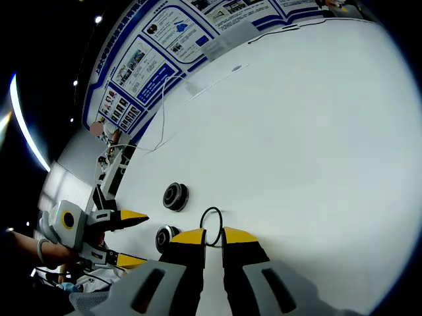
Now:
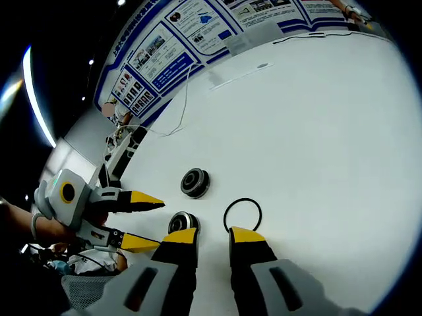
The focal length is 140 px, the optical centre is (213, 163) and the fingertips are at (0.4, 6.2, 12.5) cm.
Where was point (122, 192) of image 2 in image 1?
[113, 212]
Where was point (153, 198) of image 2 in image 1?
[139, 214]
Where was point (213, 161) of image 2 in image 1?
[193, 171]
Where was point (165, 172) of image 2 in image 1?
[151, 188]
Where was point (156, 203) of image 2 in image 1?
[142, 217]
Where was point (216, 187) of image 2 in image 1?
[194, 198]
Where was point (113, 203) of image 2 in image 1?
[107, 222]
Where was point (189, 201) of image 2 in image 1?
[171, 214]
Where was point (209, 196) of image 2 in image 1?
[189, 208]
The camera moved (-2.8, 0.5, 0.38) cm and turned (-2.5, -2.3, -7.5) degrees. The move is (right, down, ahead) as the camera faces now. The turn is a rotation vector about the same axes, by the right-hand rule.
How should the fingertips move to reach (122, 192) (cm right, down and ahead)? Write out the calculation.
Match in image 1: (113, 212)
Lens distortion: too large to triangulate
Estimated depth ≈ 16.5 cm
Right of the camera ≈ -12.8 cm
Down from the camera ≈ 4.2 cm
From the fingertips = (right, down, depth) - fingertips = (-12.8, 4.2, 16.5) - (0.4, 6.2, 12.5) = (-13.2, -2.0, 4.0) cm
Would the fingertips close on that exact spot? no
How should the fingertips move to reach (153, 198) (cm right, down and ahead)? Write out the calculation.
Match in image 1: (139, 214)
Lens distortion: too large to triangulate
Estimated depth ≈ 16.9 cm
Right of the camera ≈ -7.9 cm
Down from the camera ≈ 4.7 cm
From the fingertips = (right, down, depth) - fingertips = (-7.9, 4.7, 16.9) - (0.4, 6.2, 12.5) = (-8.3, -1.5, 4.4) cm
Would the fingertips close on that exact spot? no
